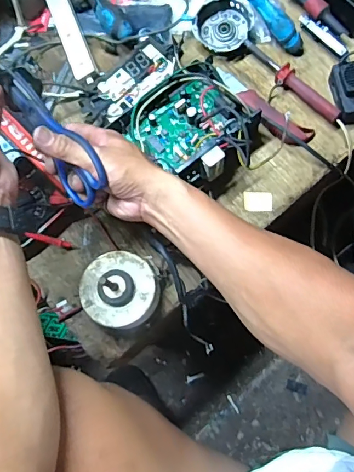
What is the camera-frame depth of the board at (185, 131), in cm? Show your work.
Edges: (152, 89), (235, 167)
Physical span across the line of sight ≈ 15.3 cm
Span in pixels = √((235 − 152)² + (167 − 89)²) = 114 px
Focal length ≈ 430 px
Depth = focal length × physical span / span in pixels = 430 × 15.3 / 114 = 57.7 cm
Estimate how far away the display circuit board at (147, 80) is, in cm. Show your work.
Edges: (106, 118), (174, 62)
Physical span across the line of sight ≈ 12.8 cm
Span in pixels = √((174 − 106)² + (118 − 62)²) = 88 px
Depth = focal length × physical span / span in pixels = 430 × 12.8 / 88 = 62.5 cm
